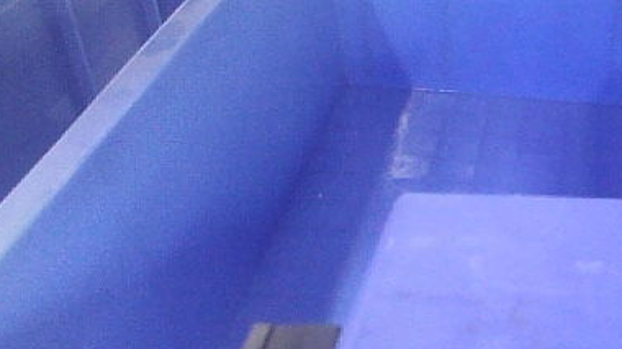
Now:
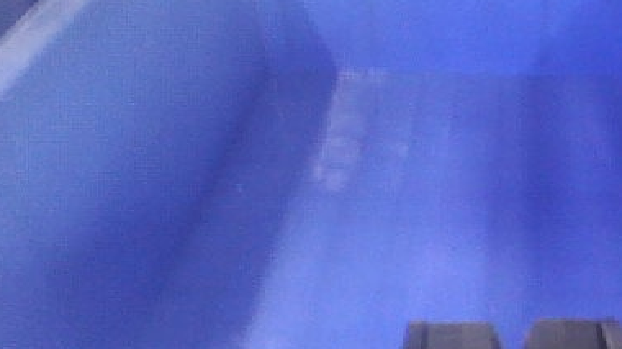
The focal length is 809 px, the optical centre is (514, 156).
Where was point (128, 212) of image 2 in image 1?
[219, 221]
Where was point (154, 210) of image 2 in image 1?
[241, 219]
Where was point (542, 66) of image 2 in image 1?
[607, 93]
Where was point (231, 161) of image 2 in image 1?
[309, 172]
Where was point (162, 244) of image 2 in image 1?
[246, 251]
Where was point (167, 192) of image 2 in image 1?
[253, 202]
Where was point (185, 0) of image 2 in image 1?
[278, 22]
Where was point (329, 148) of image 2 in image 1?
[400, 164]
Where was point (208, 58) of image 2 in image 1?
[294, 75]
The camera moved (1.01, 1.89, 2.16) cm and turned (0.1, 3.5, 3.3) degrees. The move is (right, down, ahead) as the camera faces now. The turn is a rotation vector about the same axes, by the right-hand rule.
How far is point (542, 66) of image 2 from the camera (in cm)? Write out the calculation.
Match in image 1: (607, 93)
Lens distortion: small
Without the rotation = (607, 93) rotated by (-0.1, -3.5, -3.3) degrees = (554, 91)
Disparity in y = 91 - 66 = 25 px
Pixels from centre = 91 - 156 = -65 px
Depth = (focal length * move down - pixels from centre * move ahead) / disparity = (809 * 1.89 - (-65) * 2.16) / 25 = (1529.01 - (-140.4)) / 25 = 1669.41 / 25 = 66.8 cm
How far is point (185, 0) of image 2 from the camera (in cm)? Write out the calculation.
Match in image 1: (278, 22)
Lens distortion: small
Without the rotation = (278, 22) rotated by (-0.1, -3.5, -3.3) degrees = (216, 36)
Disparity in y = 36 - 0 = 36 px
Pixels from centre = 36 - 156 = -120 px
Depth = (focal length * move down - pixels from centre * move ahead) / disparity = (809 * 1.89 - (-120) * 2.16) / 36 = (1529.01 - (-259.2)) / 36 = 1788.21 / 36 = 49.7 cm
